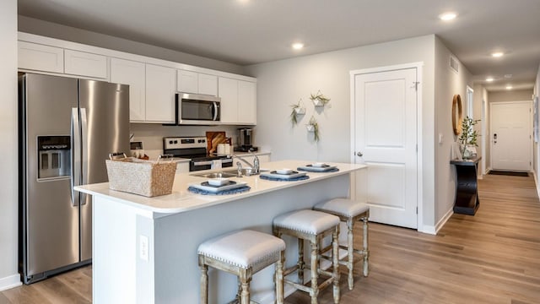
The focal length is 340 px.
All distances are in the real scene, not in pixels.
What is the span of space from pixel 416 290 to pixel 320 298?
0.78m

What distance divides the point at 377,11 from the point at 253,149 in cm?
305

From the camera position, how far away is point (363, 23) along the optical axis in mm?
3617

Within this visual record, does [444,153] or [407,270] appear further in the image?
[444,153]

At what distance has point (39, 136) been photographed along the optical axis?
281 cm

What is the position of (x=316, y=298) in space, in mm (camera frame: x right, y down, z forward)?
(320, 999, 2320)

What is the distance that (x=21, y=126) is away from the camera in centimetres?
282

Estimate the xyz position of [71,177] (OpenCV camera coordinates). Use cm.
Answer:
(-176, 23, 300)

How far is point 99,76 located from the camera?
3.60 metres

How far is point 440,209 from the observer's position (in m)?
4.44

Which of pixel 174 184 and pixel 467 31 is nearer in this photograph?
pixel 174 184

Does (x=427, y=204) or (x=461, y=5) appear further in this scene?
(x=427, y=204)

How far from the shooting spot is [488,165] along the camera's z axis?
397 inches

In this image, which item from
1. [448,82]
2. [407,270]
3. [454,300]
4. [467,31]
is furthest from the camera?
[448,82]

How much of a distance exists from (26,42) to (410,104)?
412 cm

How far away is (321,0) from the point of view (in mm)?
2984

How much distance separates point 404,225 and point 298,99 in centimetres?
236

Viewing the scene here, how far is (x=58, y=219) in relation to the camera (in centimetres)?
294

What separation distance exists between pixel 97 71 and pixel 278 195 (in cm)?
243

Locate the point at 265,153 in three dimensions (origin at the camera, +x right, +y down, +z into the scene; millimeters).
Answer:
(-76, 21, 5586)

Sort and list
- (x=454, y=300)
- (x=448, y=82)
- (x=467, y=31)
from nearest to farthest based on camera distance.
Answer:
(x=454, y=300), (x=467, y=31), (x=448, y=82)

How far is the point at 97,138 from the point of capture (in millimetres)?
3156

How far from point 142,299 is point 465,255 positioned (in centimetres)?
308
